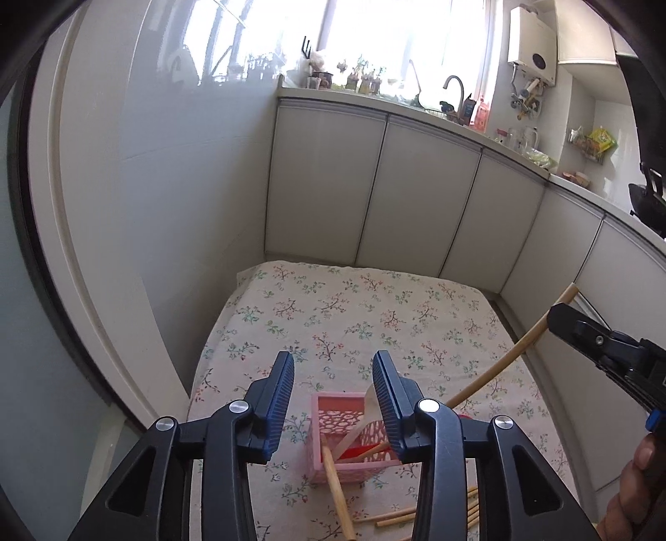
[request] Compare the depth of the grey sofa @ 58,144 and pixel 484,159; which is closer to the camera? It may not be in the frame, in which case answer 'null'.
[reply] null
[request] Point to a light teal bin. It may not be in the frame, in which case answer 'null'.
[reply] null
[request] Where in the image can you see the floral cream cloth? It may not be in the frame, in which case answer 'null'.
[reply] 354,308
